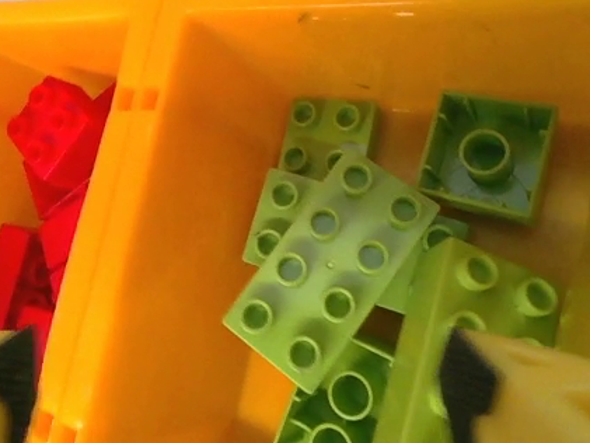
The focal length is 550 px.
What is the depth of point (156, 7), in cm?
15.9
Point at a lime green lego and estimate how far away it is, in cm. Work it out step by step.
Position in the image: (488, 147)
Opposite edges: (474, 210), (498, 99)
Apparent size = √((498 - 474)² + (210 - 99)²) = 114 px
Real size ≈ 3.2 cm
Distance = focal length · real size / apparent size = 550 · 3.2 / 114 = 15.4 cm
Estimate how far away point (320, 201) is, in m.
0.160
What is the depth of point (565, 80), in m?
0.134
